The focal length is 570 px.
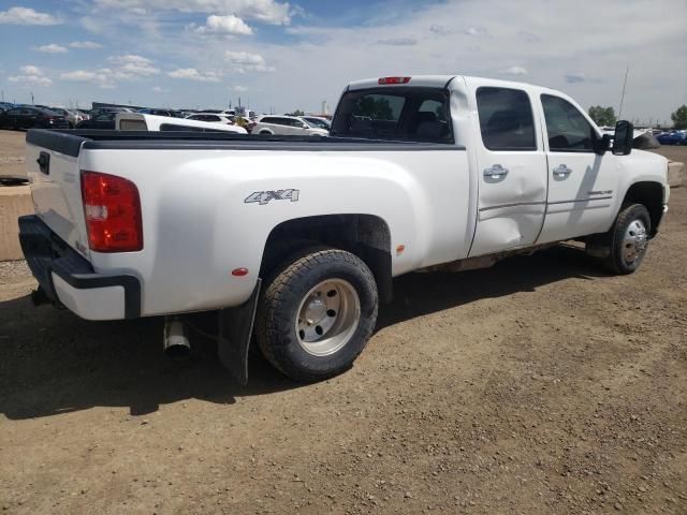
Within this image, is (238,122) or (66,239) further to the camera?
(238,122)

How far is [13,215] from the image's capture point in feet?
18.9

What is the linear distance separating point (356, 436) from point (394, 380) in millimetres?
694

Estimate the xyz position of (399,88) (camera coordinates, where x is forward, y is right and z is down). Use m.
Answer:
(4.92, 0.49, -1.47)

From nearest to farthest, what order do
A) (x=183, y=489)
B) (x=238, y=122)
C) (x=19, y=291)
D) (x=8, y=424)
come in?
(x=183, y=489)
(x=8, y=424)
(x=19, y=291)
(x=238, y=122)

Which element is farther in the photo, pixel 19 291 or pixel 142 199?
pixel 19 291

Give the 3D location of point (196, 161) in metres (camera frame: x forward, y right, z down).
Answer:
(2.82, -0.73, -0.48)

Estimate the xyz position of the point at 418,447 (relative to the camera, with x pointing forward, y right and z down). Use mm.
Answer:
(2955, 389, 993)

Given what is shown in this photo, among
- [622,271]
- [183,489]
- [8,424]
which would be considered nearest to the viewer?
[183,489]

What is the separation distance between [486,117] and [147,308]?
294 centimetres

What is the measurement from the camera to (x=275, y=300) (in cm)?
325

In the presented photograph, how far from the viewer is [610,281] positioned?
5.95 m

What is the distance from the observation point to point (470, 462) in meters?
2.84

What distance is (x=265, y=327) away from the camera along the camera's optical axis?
10.8ft

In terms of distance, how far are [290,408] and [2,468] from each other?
1446 millimetres

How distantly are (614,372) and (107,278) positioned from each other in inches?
129

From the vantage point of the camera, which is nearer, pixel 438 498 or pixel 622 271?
pixel 438 498

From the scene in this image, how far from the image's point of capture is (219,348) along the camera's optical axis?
343cm

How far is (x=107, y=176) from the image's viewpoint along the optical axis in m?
2.64

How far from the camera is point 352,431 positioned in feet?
10.1

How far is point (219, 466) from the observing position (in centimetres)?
275

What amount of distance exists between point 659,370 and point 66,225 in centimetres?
394

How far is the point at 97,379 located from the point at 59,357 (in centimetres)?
45
